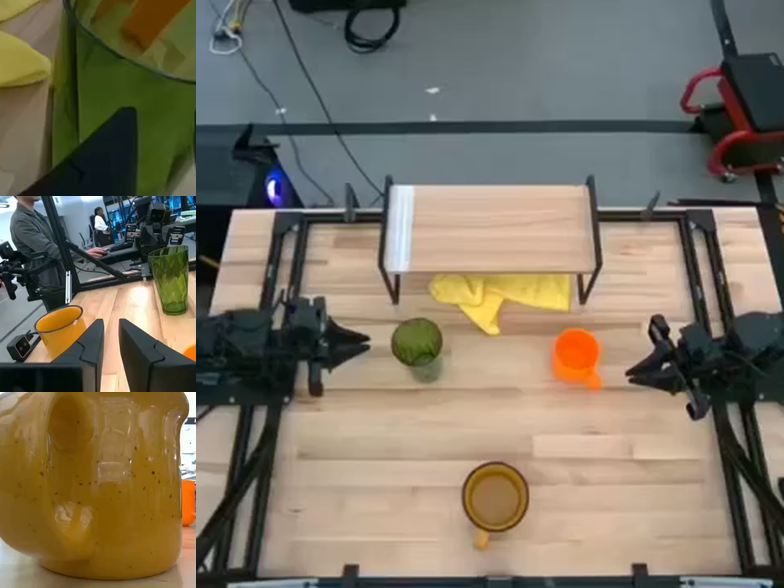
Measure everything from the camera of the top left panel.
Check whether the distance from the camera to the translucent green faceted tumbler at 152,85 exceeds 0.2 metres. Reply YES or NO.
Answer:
NO
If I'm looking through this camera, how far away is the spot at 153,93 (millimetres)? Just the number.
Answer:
154
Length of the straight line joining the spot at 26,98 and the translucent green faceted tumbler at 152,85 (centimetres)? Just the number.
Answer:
22.2
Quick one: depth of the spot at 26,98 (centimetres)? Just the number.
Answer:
36.0
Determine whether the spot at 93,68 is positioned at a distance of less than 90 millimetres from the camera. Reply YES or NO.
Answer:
NO
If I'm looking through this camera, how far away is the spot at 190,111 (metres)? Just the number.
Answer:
0.157
